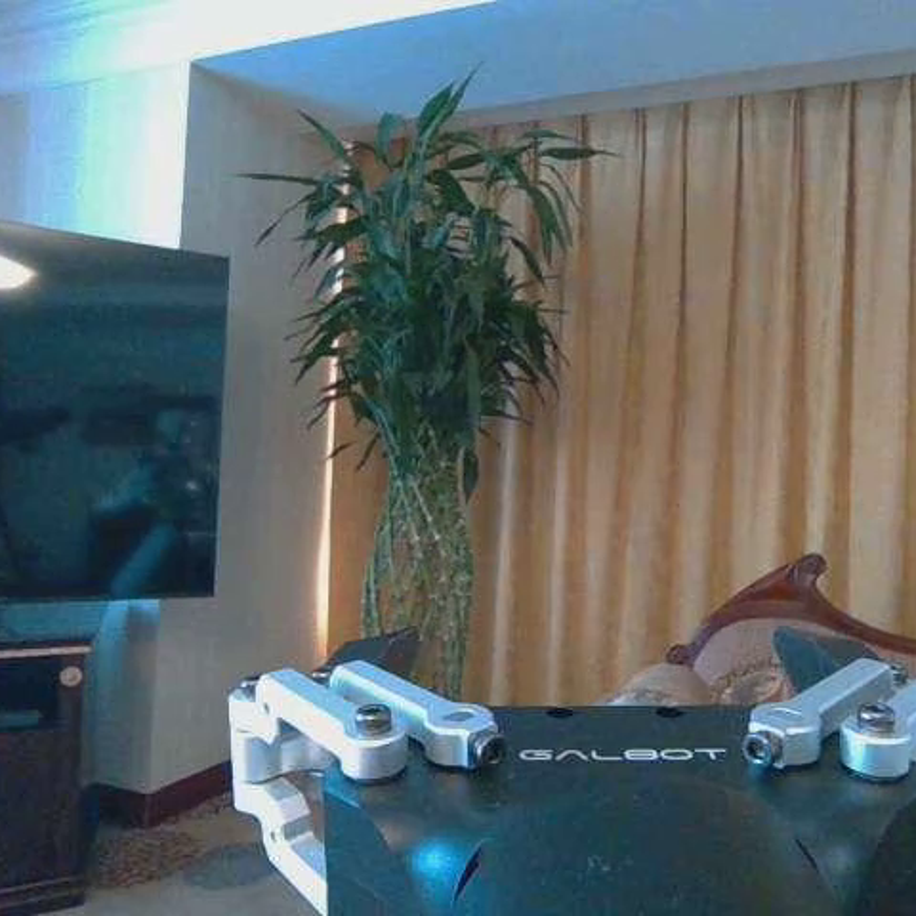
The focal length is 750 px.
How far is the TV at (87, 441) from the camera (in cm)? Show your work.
Physical size: about 92.6 cm
Opposite edges: (87, 237), (87, 598)
Size in the image = 598 - 237 = 361 px
Distance from the camera = focal length * physical size / size in the image = 750 * 92.6 / 361 = 192.4 cm
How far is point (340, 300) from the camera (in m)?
1.94
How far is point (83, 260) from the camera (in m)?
1.91
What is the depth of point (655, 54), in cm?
218.1
